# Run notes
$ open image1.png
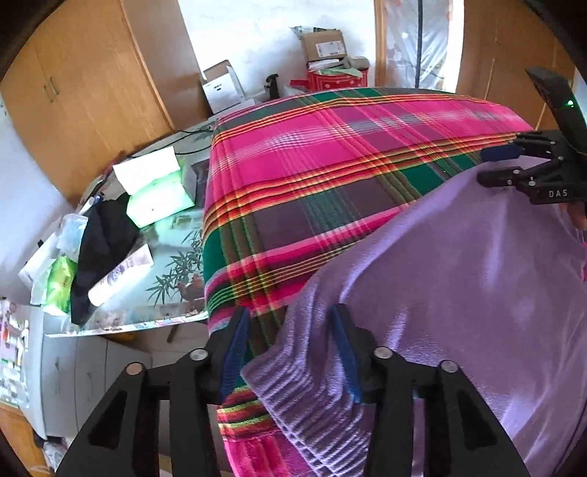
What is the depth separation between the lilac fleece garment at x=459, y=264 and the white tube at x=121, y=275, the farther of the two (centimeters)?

17.5 centimetres

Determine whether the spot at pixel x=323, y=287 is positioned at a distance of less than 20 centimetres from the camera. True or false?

True

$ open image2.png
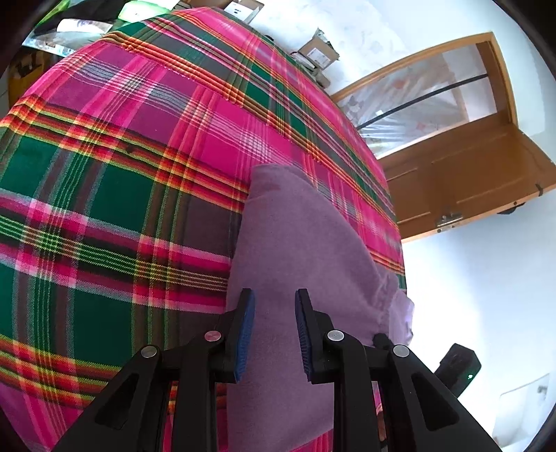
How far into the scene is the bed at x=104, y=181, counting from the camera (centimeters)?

9.3 centimetres

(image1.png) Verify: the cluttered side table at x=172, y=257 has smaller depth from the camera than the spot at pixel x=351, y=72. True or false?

True

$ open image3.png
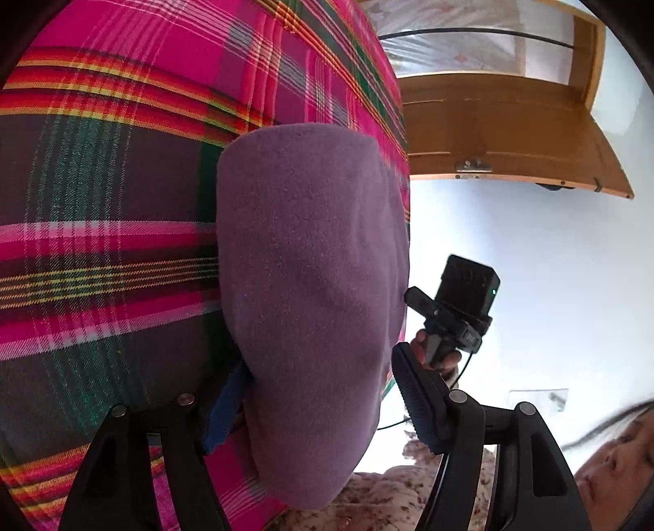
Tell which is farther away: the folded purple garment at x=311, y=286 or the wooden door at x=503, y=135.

The wooden door

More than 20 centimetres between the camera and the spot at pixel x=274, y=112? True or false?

False

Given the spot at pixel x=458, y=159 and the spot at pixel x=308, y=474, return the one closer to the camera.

The spot at pixel x=308, y=474

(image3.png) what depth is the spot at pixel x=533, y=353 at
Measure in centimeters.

96.8 centimetres

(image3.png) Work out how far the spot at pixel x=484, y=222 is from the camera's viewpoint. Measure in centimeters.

117.4 centimetres

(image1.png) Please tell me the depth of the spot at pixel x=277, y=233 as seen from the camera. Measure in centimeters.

15.7 centimetres

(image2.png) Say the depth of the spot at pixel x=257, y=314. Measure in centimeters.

12.4 centimetres

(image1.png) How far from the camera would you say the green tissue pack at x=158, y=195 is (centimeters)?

33.3 centimetres

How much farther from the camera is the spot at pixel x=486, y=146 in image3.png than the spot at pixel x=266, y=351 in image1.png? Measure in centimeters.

83.3 centimetres

